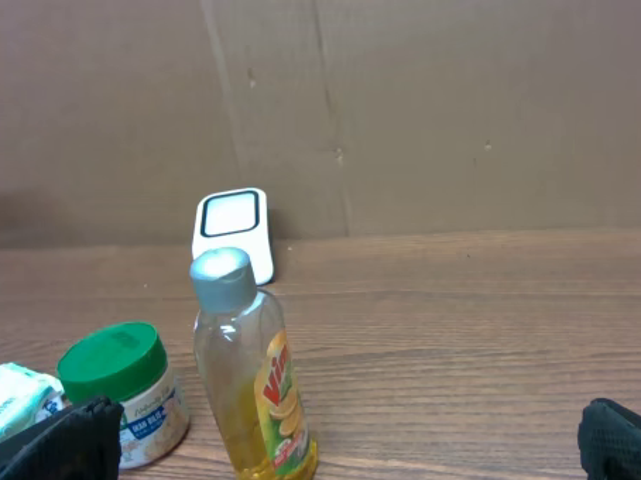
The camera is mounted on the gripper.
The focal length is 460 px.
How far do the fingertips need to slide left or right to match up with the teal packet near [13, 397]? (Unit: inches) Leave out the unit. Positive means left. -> 10
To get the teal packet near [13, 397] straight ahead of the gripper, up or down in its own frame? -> down
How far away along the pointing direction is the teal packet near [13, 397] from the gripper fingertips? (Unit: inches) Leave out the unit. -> 7
